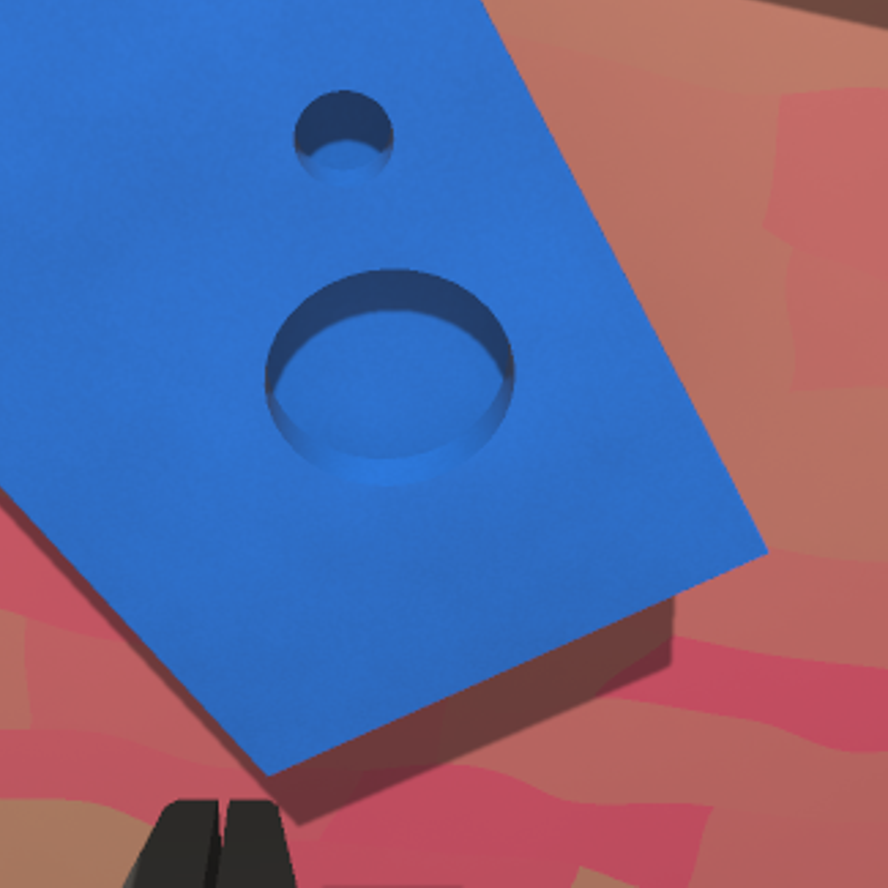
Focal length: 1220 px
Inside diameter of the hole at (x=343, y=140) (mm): 11 millimeters
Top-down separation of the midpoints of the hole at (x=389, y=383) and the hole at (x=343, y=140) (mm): 32 millimeters
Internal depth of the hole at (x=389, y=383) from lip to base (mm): 6 millimeters
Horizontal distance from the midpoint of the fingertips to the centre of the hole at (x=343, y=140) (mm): 34 millimeters
